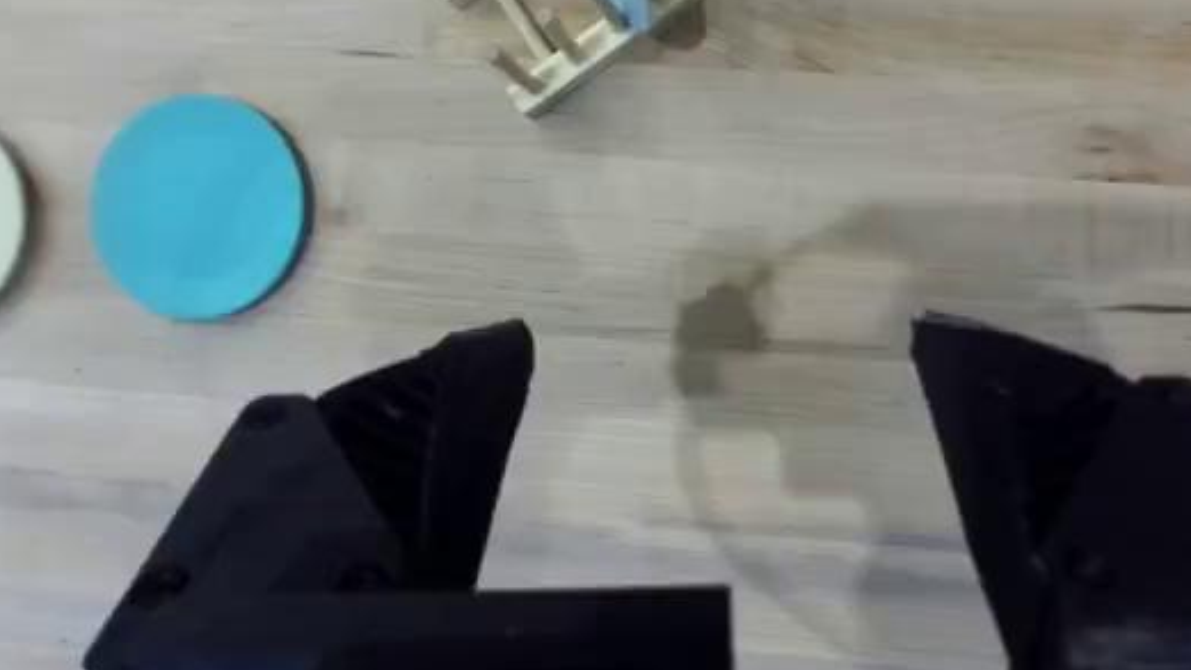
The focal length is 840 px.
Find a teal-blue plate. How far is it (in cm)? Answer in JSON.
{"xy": [197, 206], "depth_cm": 43.0}
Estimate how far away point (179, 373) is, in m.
0.435
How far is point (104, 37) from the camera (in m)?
0.441
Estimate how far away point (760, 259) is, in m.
0.408
